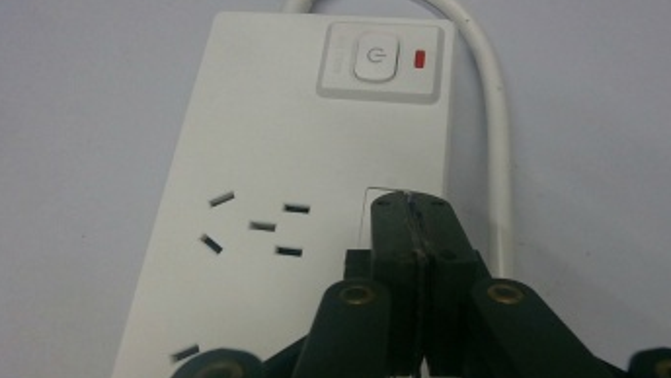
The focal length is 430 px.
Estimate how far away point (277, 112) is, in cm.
13.5
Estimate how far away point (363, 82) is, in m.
0.13
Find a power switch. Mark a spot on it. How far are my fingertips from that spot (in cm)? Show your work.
Where the fingertips would meet: pixel (403, 226), depth ≈ 11.2 cm
Power switch: pixel (377, 59), depth ≈ 13.4 cm
Forward = object depth - fingertip depth = 13.4 - 11.2 = 2.2 cm
Right of the fingertips ≈ -0.6 cm
Down from the fingertips ≈ -5.2 cm
Distance = √(forward² + right² + down²) = √(2.2² + (-0.6)² + (-5.2)²) = 5.7 cm
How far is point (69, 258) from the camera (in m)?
0.15
